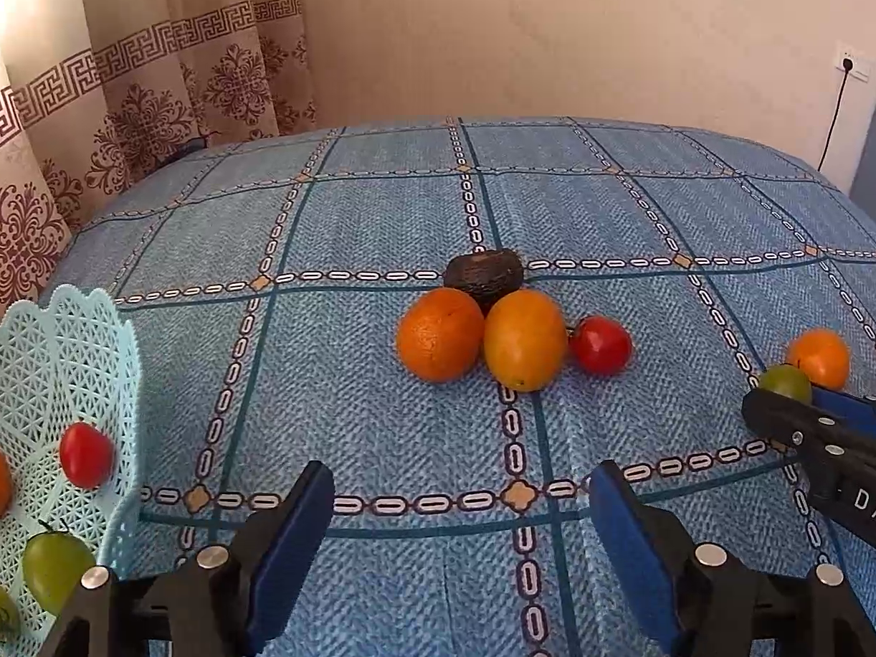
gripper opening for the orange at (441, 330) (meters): 0.034
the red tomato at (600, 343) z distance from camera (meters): 0.178
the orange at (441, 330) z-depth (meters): 0.169
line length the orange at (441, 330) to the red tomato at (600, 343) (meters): 0.066
